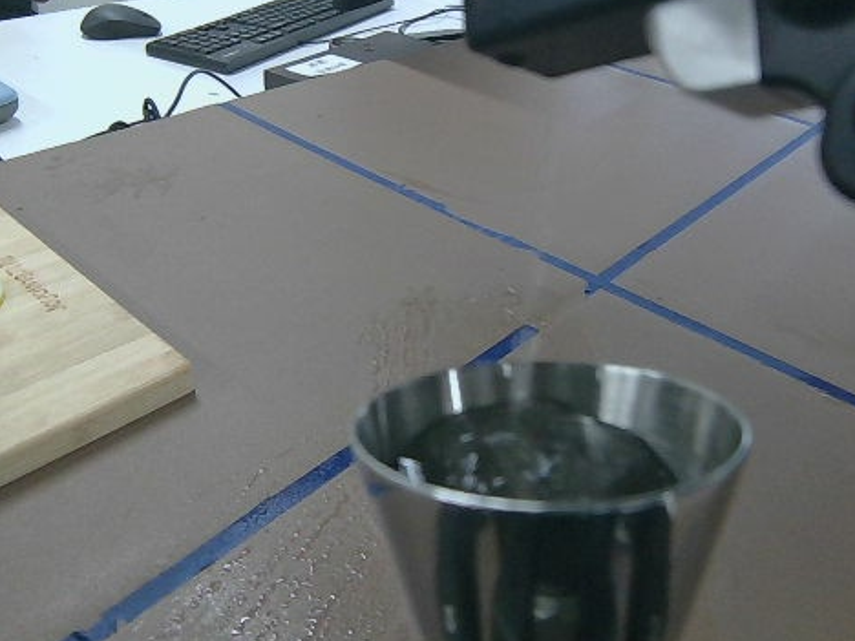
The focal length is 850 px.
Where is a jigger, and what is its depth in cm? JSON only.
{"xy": [547, 515], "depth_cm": 8.8}
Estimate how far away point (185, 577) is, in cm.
32.7
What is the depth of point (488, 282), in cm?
53.0
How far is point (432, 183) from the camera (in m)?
0.647
